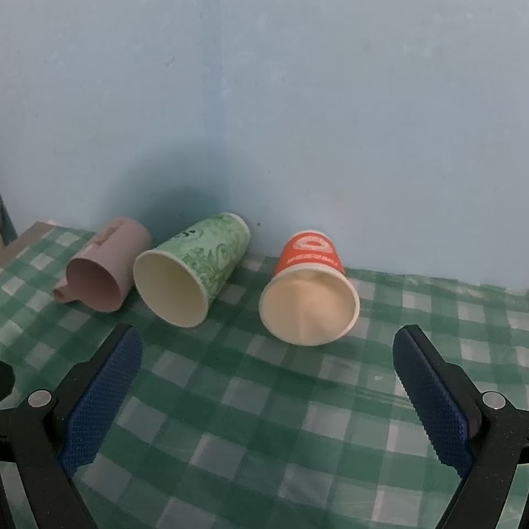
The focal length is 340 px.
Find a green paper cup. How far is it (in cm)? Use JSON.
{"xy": [194, 264], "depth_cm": 30.1}
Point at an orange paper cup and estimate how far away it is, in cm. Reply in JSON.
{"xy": [308, 304], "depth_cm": 34.0}
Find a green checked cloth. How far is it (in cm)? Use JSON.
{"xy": [256, 464], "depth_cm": 21.4}
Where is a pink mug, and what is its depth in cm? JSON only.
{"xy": [96, 279], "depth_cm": 35.8}
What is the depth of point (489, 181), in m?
0.304
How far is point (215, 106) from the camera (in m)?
0.342
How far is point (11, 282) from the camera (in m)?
0.373
